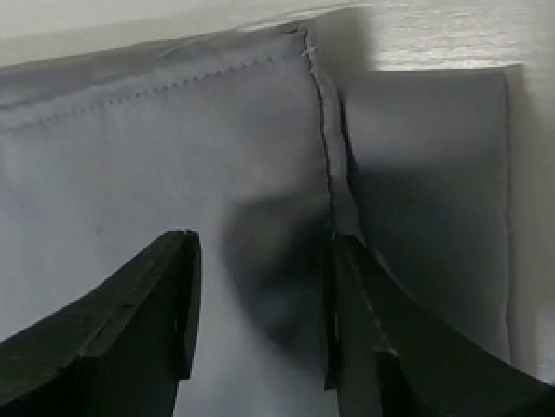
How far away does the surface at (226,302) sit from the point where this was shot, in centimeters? 16.9 cm.
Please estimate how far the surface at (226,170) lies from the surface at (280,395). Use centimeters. 5.3 cm.
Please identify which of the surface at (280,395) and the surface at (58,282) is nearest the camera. The surface at (280,395).
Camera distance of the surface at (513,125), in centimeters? 13.3 cm.
